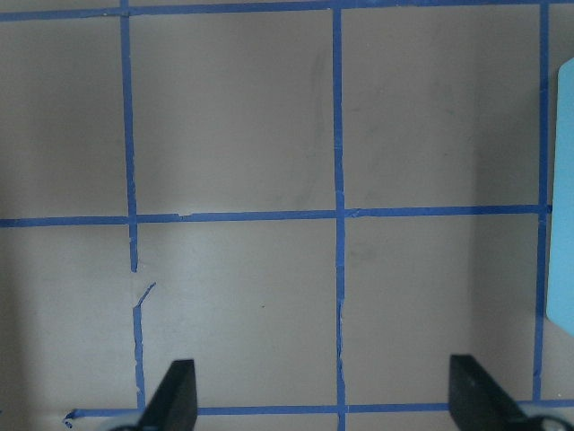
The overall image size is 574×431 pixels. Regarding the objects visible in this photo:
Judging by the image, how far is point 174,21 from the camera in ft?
1.563

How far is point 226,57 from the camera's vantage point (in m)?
0.479

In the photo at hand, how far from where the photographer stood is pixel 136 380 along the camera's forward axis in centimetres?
51.2

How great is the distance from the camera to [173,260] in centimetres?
49.9

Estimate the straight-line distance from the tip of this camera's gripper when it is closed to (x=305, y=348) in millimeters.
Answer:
361

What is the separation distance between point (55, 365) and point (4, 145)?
0.895 ft

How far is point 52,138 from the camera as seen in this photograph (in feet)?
1.605

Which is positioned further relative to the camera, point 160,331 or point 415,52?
point 160,331

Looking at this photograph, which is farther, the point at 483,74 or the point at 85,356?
the point at 85,356

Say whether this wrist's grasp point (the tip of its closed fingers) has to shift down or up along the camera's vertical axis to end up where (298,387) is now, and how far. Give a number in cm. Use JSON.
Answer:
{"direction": "down", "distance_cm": 15.2}

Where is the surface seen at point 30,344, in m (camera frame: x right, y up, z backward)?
(-0.317, -0.158, -0.510)

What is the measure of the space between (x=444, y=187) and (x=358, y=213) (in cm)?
10.5

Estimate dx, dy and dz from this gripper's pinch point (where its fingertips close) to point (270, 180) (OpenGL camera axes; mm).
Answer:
(-33, 99, -330)

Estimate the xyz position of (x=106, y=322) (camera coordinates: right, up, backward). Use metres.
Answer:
(-0.222, -0.130, -0.507)

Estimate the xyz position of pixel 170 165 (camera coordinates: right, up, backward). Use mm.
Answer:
(-139, 59, -490)

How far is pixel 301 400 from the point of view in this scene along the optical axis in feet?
1.677

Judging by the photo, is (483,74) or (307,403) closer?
(483,74)

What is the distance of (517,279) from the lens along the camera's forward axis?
1.627ft

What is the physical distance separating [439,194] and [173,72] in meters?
0.340

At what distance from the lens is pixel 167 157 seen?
1.606ft

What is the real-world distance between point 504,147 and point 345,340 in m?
0.294

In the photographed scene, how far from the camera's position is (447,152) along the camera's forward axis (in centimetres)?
48.5

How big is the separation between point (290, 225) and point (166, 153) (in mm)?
168

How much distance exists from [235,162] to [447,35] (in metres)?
0.282

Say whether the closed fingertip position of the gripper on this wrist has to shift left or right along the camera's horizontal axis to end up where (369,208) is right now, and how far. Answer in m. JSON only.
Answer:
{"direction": "right", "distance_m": 0.084}
